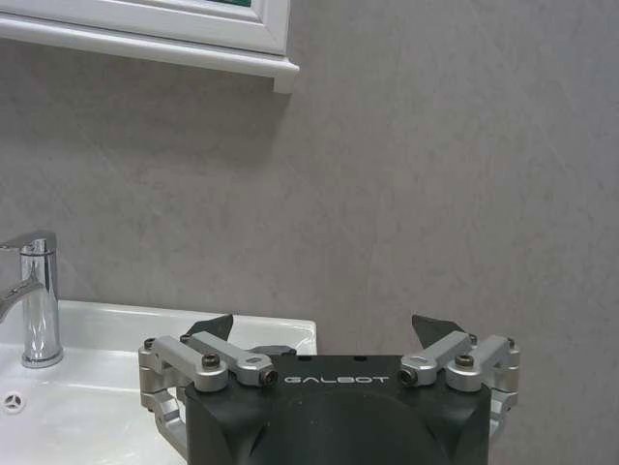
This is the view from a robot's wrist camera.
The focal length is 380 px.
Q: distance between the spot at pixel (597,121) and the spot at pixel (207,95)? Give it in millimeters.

That's roughly 647 mm.

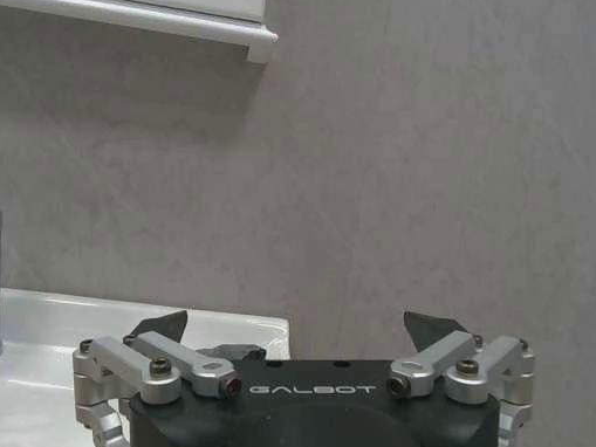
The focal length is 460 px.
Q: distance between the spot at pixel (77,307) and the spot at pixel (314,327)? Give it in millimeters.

That's roughly 343 mm.

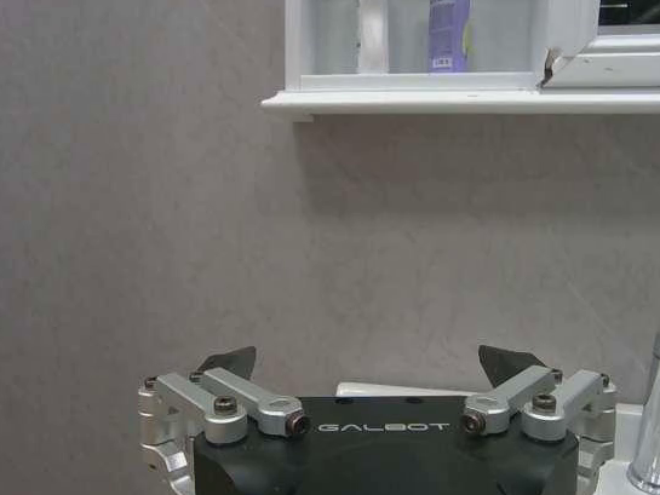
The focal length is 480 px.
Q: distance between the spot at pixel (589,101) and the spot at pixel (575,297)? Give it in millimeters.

That's roughly 262 mm.

